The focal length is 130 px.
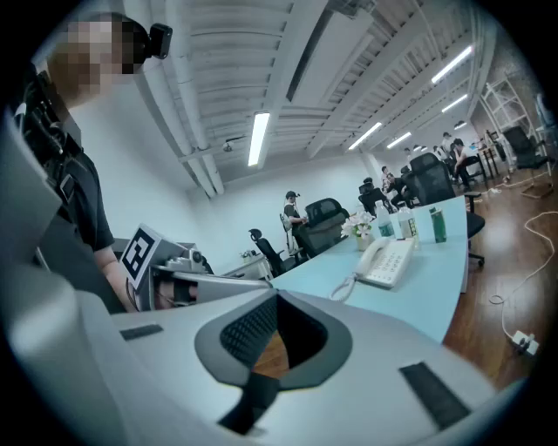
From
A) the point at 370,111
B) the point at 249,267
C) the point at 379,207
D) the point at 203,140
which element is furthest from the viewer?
the point at 370,111

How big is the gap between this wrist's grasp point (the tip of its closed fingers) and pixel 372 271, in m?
0.440

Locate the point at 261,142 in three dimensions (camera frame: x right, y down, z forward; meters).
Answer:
(-0.276, -1.267, 1.908)

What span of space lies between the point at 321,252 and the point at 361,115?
4.150 meters

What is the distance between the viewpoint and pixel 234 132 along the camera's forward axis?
2.226m

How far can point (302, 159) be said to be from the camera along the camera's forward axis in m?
3.598

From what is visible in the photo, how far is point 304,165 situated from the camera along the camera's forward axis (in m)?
3.582

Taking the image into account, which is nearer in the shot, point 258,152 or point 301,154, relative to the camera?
point 258,152

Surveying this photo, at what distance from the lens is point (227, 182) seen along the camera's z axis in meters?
3.086

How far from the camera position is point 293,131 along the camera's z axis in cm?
274.2

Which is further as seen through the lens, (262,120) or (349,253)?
(262,120)

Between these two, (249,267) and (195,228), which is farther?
(195,228)

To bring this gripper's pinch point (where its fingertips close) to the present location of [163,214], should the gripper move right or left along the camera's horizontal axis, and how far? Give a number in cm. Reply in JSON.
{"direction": "left", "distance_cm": 182.1}

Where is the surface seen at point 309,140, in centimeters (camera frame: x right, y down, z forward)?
(85.7, -227.8, 330.9)

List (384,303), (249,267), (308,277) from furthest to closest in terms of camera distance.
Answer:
(249,267) → (308,277) → (384,303)

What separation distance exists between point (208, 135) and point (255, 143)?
39.19 inches

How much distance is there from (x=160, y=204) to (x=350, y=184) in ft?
15.382

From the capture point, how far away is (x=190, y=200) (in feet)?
9.503

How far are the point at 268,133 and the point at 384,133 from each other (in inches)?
172.21

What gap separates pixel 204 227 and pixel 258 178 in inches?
71.58

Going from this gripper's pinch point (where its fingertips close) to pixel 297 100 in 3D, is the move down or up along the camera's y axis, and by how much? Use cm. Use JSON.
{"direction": "up", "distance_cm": 186.5}

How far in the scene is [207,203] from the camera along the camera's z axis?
2981 millimetres

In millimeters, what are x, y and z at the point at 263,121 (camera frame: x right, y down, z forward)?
(-206, -1325, 1488)

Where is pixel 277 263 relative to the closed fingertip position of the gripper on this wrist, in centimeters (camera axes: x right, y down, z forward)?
(-1.4, 47.4, 151.0)

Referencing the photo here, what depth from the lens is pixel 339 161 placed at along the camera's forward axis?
3.852 m

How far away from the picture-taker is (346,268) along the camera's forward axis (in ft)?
1.791

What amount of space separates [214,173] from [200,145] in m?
0.805
